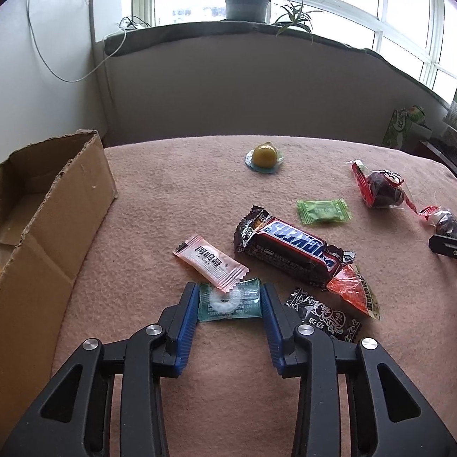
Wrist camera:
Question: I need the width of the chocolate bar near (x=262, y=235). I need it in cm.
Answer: 2.9 cm wide.

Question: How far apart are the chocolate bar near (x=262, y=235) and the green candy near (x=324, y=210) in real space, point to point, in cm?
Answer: Looks like 7.2 cm.

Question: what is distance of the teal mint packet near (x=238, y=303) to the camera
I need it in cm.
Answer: Maybe 11.7 cm.

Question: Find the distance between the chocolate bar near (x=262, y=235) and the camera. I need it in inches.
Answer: About 5.2 in.

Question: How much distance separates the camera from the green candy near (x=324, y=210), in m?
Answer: Looks like 0.168 m.

